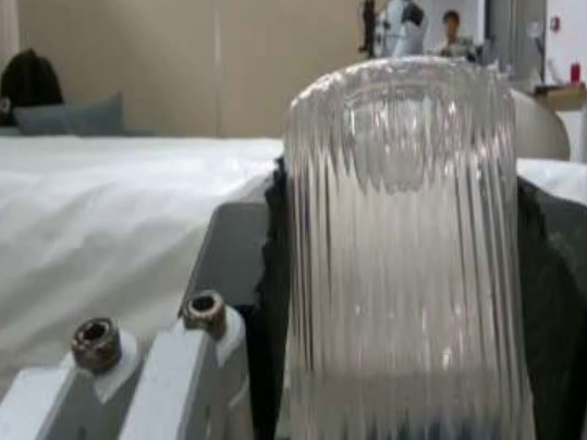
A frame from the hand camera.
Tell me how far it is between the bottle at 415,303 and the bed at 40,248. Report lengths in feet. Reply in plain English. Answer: approx 1.7 ft
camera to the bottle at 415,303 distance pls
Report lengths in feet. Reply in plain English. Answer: I'd say 0.3 ft.
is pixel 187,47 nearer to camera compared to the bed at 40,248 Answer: No
